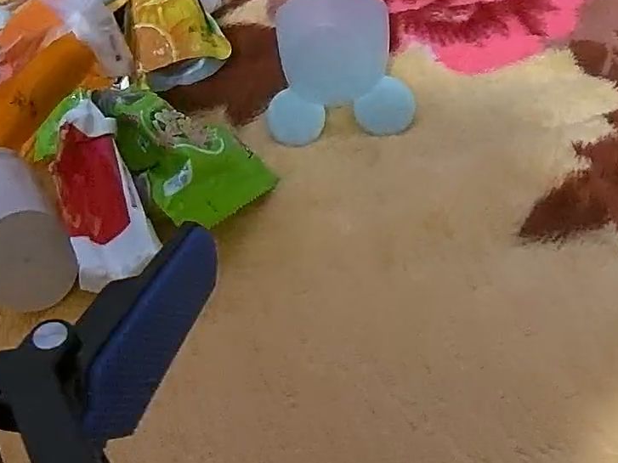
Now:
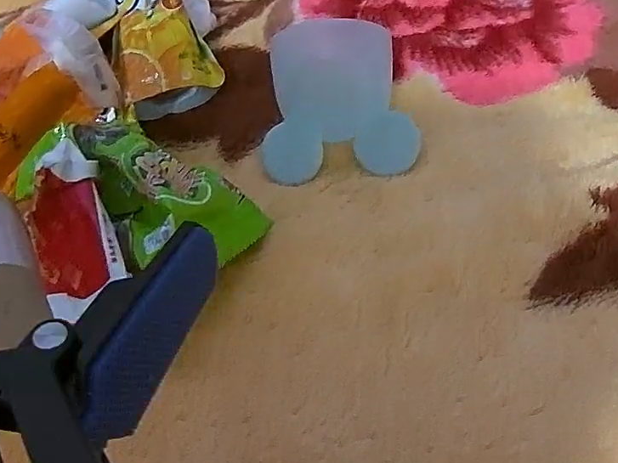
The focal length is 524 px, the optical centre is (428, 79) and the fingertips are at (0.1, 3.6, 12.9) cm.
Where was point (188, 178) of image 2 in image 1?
[202, 134]
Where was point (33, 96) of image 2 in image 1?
[50, 65]
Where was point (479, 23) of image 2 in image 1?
[469, 0]
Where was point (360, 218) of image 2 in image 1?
[359, 172]
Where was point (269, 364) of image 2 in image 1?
[278, 300]
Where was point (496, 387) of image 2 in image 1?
[488, 314]
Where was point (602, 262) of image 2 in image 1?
[585, 205]
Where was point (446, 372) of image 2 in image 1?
[442, 301]
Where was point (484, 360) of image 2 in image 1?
[476, 290]
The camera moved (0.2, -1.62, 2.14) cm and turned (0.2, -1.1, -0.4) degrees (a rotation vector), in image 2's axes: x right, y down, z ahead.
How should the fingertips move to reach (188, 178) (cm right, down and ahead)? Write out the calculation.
Match in image 1: (202, 134)
Lens distortion: too large to triangulate
Estimated depth: about 18.4 cm
Right of the camera: about -9.2 cm
Down from the camera: about 3.8 cm
From the fingertips = (right, down, depth) - fingertips = (-9.2, 3.8, 18.4) - (0.1, 3.6, 12.9) = (-9.3, 0.2, 5.5) cm
Is that point where the fingertips would close? no
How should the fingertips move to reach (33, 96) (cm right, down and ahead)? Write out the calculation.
Match in image 1: (50, 65)
Lens distortion: too large to triangulate
Estimated depth: about 20.3 cm
Right of the camera: about -19.3 cm
Down from the camera: about 0.8 cm
From the fingertips = (right, down, depth) - fingertips = (-19.3, 0.8, 20.3) - (0.1, 3.6, 12.9) = (-19.4, -2.8, 7.4) cm
Is that point where the fingertips would close? no
